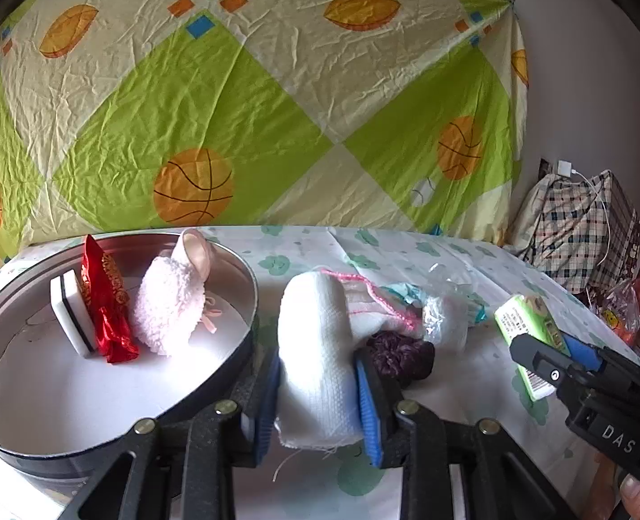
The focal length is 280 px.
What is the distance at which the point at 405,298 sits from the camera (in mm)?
245

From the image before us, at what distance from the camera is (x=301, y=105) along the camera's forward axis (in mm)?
410

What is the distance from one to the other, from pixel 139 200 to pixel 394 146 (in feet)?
1.608

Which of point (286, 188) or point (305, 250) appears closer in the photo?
point (305, 250)

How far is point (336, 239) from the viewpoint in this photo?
19.04 inches

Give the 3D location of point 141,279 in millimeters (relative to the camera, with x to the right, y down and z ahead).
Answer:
(-210, 18, 272)

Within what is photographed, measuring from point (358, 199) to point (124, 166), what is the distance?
450 mm

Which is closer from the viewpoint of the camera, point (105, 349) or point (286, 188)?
point (105, 349)

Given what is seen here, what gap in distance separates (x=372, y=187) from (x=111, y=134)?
0.508 m

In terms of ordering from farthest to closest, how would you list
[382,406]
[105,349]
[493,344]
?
[493,344] → [105,349] → [382,406]

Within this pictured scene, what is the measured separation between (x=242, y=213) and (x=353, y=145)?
24.1cm

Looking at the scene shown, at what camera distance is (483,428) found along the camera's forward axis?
0.059m

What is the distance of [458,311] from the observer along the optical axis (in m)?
0.220

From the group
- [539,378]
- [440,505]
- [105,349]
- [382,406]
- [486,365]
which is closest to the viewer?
[440,505]

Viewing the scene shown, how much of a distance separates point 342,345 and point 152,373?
0.155 m

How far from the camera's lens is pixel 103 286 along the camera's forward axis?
0.566 ft

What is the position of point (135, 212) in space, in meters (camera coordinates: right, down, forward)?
(-0.331, -0.095, 0.410)

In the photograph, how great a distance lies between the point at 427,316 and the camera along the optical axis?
0.218 meters

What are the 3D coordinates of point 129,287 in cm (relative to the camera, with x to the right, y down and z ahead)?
(-21.8, 2.7, 25.8)

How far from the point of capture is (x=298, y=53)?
36.4cm

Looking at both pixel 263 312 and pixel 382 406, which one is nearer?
pixel 382 406

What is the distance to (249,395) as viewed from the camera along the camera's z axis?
3.18 inches

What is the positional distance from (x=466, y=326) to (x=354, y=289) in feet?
0.365
